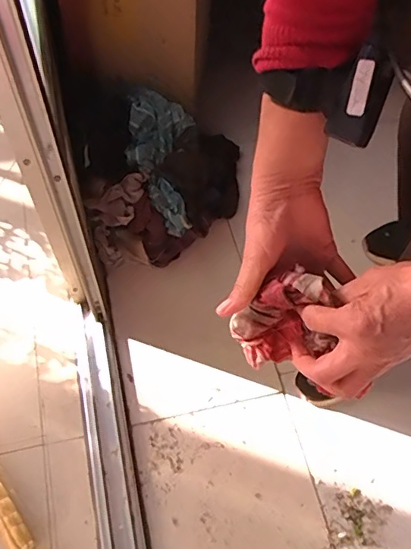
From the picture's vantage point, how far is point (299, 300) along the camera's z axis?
42.5cm

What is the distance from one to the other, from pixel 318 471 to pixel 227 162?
69.3 centimetres

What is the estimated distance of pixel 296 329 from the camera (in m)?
0.455

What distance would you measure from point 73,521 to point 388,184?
906 mm

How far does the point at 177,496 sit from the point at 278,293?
1.694 feet

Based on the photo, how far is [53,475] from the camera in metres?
0.796

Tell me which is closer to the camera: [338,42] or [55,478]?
[338,42]

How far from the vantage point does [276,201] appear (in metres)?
0.429

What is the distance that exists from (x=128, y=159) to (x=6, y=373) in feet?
1.510

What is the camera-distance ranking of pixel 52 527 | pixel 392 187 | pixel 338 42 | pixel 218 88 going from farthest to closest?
pixel 218 88, pixel 392 187, pixel 52 527, pixel 338 42

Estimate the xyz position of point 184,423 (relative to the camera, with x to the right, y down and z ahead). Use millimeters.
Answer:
(-37, 263, 850)

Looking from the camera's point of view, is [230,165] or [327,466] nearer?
[327,466]

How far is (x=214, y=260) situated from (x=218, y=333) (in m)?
0.171

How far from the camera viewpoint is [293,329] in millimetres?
457

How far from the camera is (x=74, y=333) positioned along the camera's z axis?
3.006 feet

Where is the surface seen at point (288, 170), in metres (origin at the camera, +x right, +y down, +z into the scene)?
(0.071, -0.089, 0.421)

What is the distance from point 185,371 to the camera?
0.898 meters

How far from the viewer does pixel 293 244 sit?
0.444m

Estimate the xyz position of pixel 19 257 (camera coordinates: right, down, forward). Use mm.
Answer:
(-383, -35, 1002)

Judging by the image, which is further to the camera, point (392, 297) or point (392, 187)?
point (392, 187)

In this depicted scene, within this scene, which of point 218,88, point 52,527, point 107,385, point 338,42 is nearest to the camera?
point 338,42

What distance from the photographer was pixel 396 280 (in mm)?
377

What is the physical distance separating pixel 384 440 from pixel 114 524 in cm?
48.1
